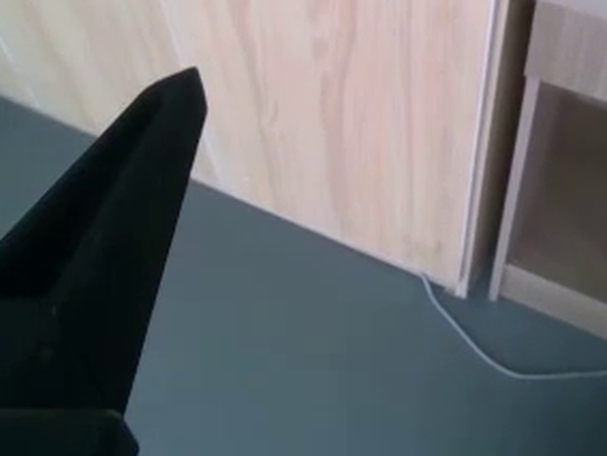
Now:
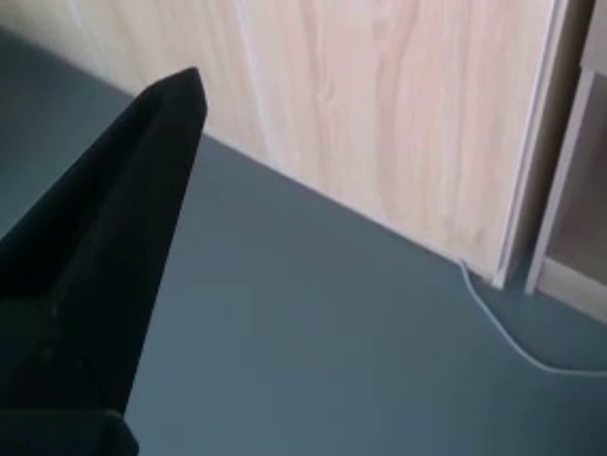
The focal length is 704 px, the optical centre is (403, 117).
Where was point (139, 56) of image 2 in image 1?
[76, 89]
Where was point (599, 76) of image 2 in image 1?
[544, 84]
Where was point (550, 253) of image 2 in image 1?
[510, 260]
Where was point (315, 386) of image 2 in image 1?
[281, 415]
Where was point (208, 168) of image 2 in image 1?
hidden
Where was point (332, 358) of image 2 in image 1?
[297, 384]
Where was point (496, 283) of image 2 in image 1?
[459, 293]
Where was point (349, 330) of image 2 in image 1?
[313, 354]
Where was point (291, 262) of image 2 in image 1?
[249, 288]
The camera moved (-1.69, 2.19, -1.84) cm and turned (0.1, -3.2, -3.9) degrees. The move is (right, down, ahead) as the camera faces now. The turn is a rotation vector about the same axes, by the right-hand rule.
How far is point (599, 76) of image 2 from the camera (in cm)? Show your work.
Match in image 1: (544, 84)
Lens distortion: small
With the camera's turn undone = (544, 84) rotated by (-0.1, 3.2, 3.9) degrees = (587, 96)
Shift in y = 96 - 76 = 20 px
Pixels from centre = 96 - 117 = -21 px
Depth = (focal length · move down - pixels from centre · move ahead) / shift = (704 · 2.19 - (-21) · (-1.84)) / 20 = (1541.76 - 38.64) / 20 = 1503.12 / 20 = 75.2 cm
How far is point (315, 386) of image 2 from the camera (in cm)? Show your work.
Match in image 1: (281, 415)
Lens distortion: small
With the camera's turn undone = (281, 415) rotated by (-0.1, 3.2, 3.9) degrees = (301, 406)
Shift in y = 406 - 386 = 20 px
Pixels from centre = 406 - 117 = 289 px
Depth = (focal length · move down - pixels from centre · move ahead) / shift = (704 · 2.19 - 289 · (-1.84)) / 20 = (1541.76 - (-531.76)) / 20 = 2073.52 / 20 = 103.7 cm
